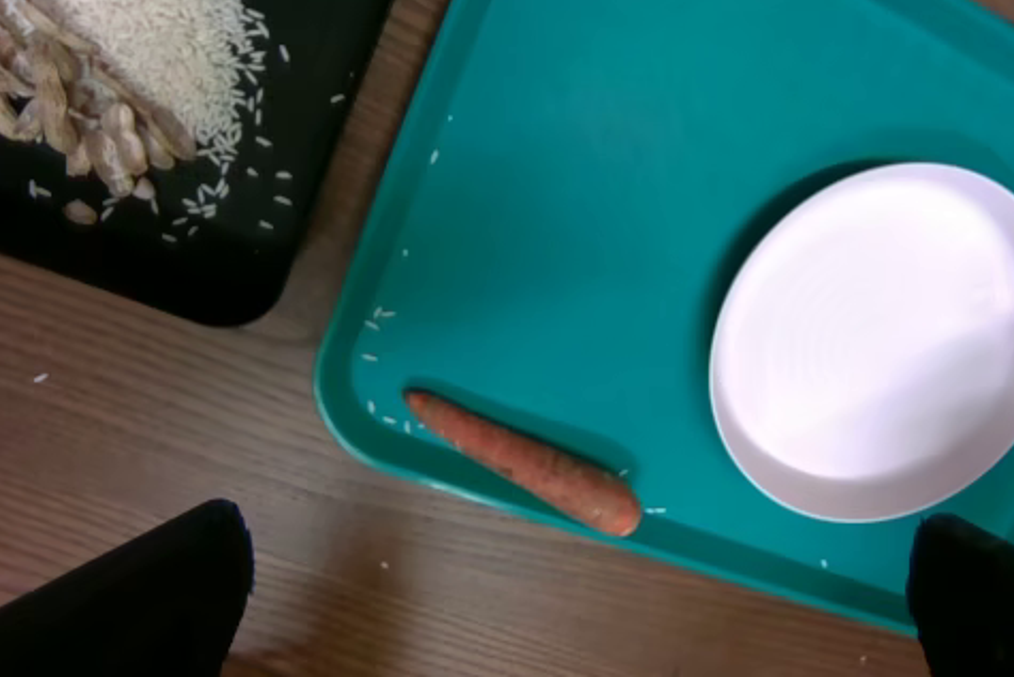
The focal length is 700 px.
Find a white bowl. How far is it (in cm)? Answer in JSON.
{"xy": [891, 332], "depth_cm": 35.7}
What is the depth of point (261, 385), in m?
0.32
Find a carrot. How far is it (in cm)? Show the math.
Location: (588, 494)
Edge pixels: (407, 403), (640, 519)
Apparent size = sqrt((640 - 407)^2 + (519 - 403)^2) = 260 px
Actual size: about 12.5 cm
Depth = focal length * actual size / apparent size = 700 * 12.5 / 260 = 33.7 cm
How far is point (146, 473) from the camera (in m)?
0.33
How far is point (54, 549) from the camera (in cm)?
33.0
